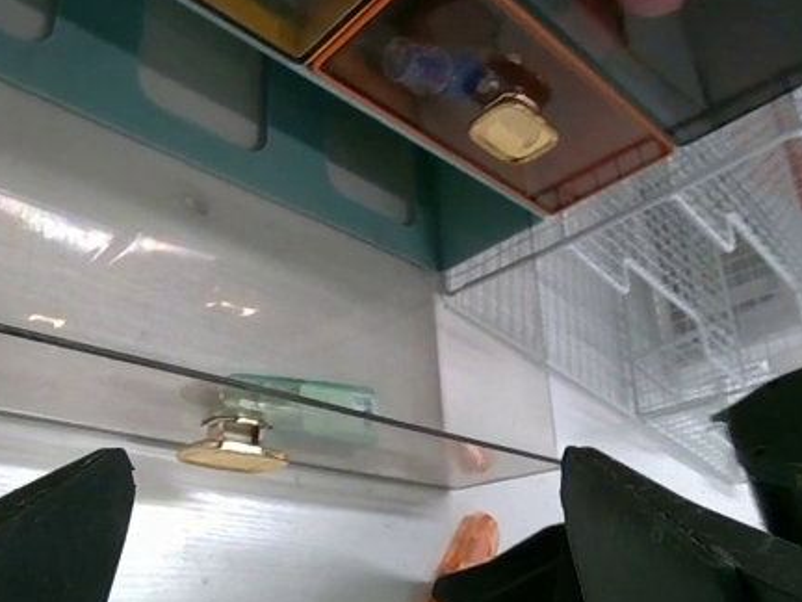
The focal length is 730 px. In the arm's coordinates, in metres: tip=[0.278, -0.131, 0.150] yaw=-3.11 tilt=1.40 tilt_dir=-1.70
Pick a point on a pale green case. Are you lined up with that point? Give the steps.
Pale green case: pixel (309, 415)
Where the gripper would land if lowered straight down: (69, 570)
Gap right in the image ~ 0.053 m
Gap up in the image ~ 0.051 m
Image right, in the arm's axes = (cos(yaw), sin(yaw)) = (cos(-3.11), sin(-3.11)) = (-1.000, -0.032)
Image up, in the arm's axes = (-sin(yaw), cos(yaw)) = (0.032, -1.000)
Move = gap right * image right + gap up * image up = 0.053 * (-1.000, -0.032) + 0.051 * (0.032, -1.000) = (-0.051, -0.053) m
New position = tip + move = (0.278, -0.131) + (-0.051, -0.053) = (0.227, -0.184) m
Distance to move = sqrt((-0.051)**2 + (-0.053)**2) = 0.074 m
Lined up (within 0.02 m)? 0.074 >= 0.02, so no
